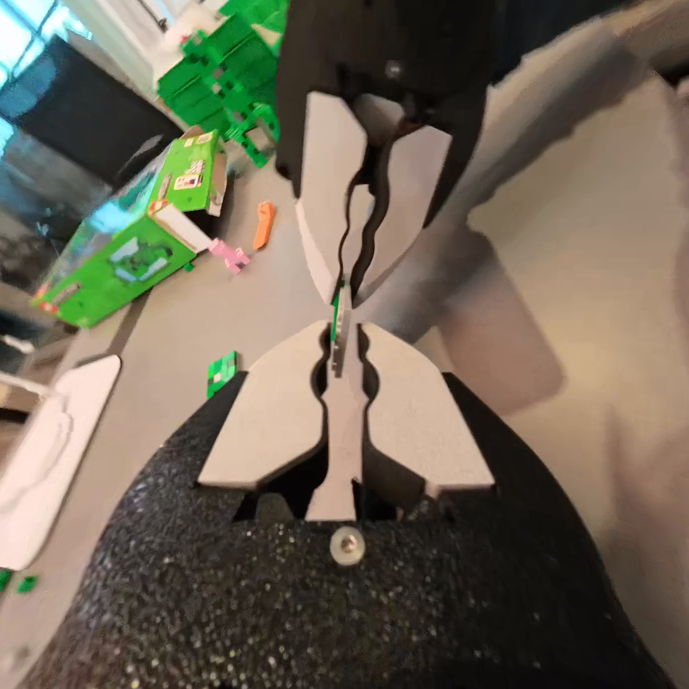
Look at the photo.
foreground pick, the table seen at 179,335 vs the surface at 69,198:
table seen at 179,335
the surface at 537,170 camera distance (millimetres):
203
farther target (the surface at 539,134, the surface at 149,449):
surface at 149,449
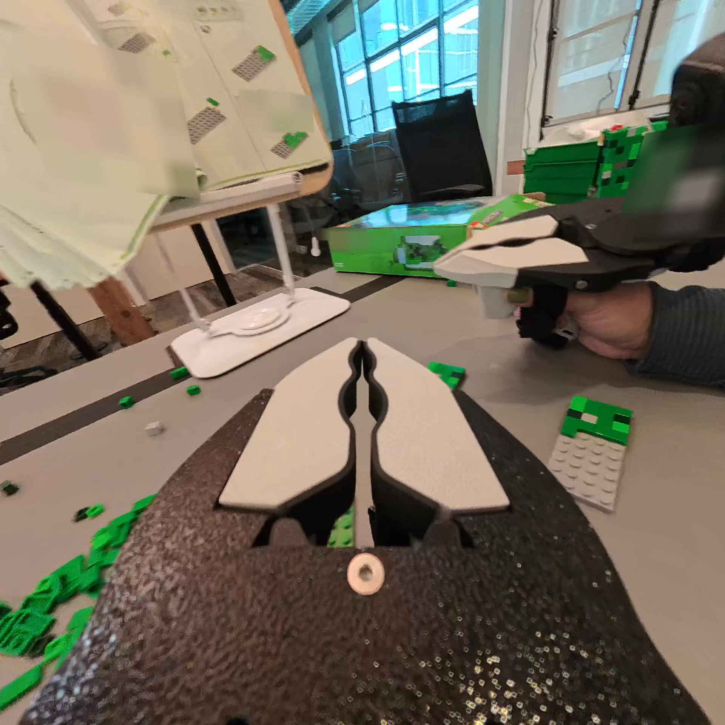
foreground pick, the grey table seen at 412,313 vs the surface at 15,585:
surface at 15,585
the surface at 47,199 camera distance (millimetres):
241
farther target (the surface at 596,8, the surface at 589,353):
surface at 596,8
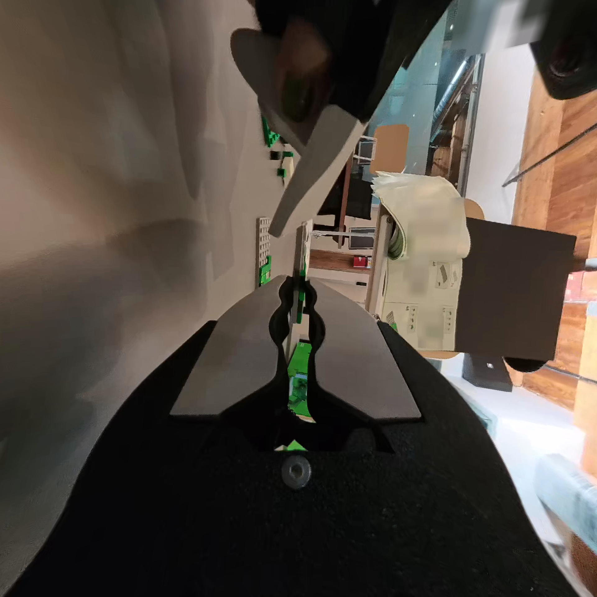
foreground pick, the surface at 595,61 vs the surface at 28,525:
surface at 28,525
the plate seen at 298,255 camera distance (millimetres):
134
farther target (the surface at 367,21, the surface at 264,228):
surface at 264,228
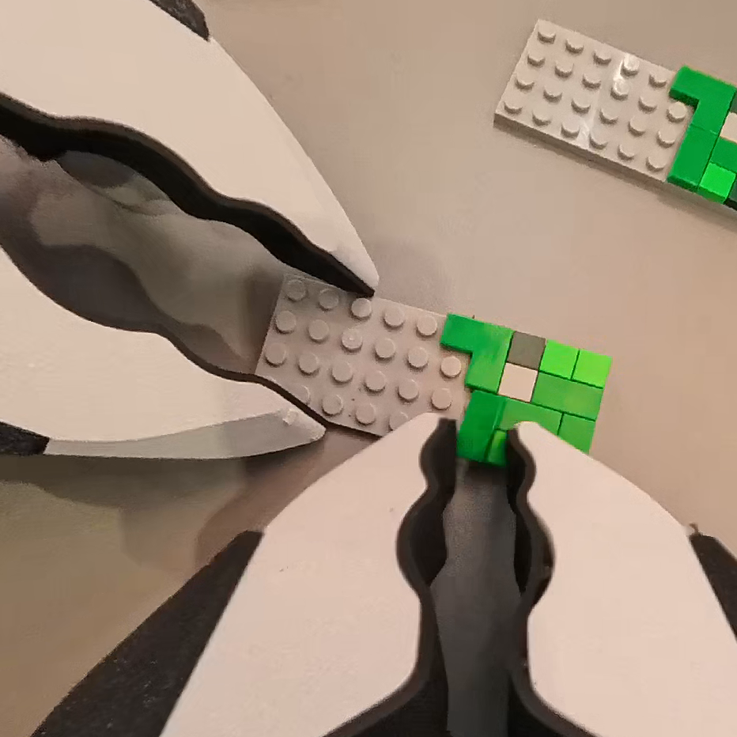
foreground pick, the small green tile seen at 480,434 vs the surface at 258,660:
surface at 258,660
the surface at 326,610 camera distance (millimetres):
79
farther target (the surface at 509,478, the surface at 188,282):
surface at 188,282
